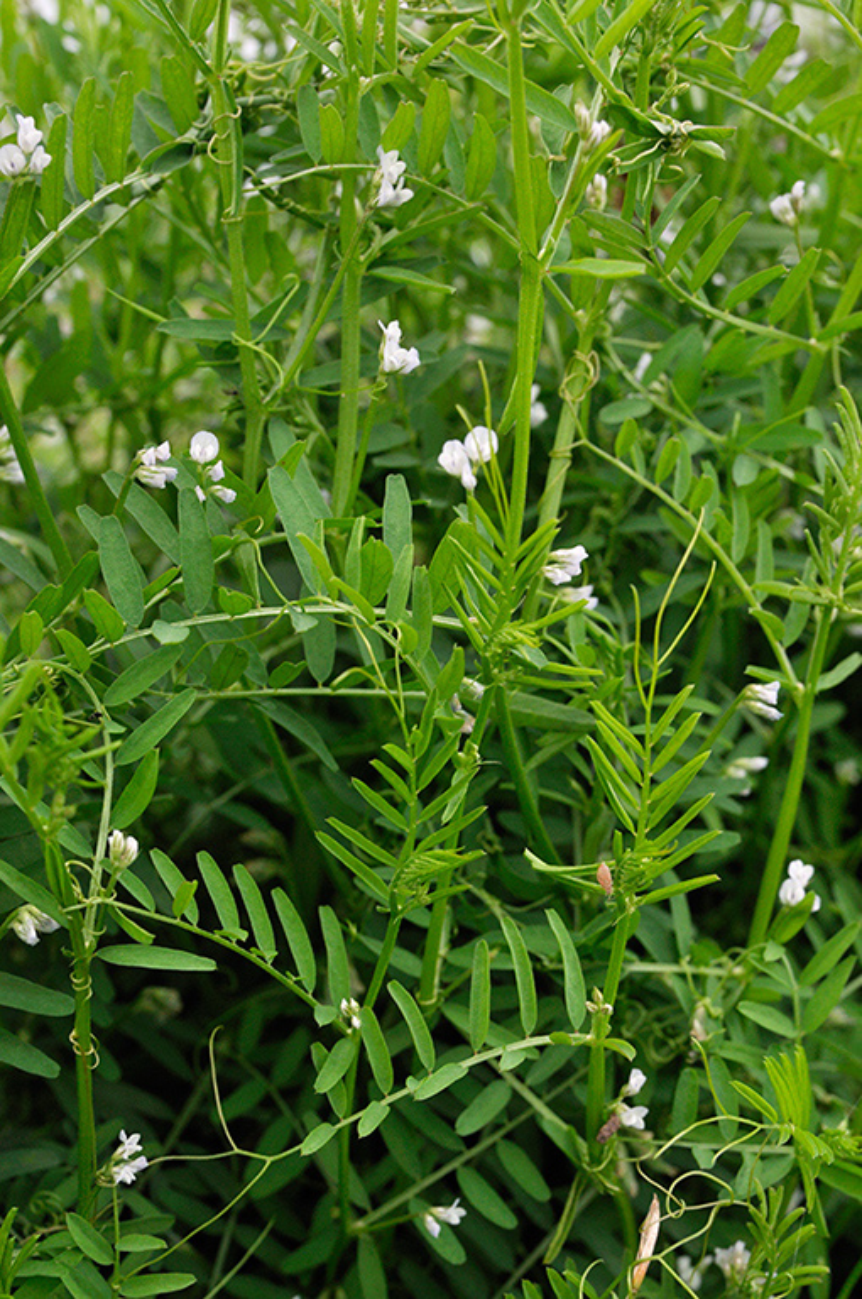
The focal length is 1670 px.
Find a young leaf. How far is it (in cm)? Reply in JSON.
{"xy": [256, 912], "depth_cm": 18.1}
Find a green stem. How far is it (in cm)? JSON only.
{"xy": [526, 288], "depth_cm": 16.8}
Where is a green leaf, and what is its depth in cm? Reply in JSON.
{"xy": [195, 552], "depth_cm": 18.2}
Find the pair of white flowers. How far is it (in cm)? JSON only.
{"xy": [198, 454], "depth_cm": 18.8}
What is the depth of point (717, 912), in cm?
24.2
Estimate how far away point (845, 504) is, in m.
0.188
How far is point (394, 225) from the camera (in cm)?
20.2
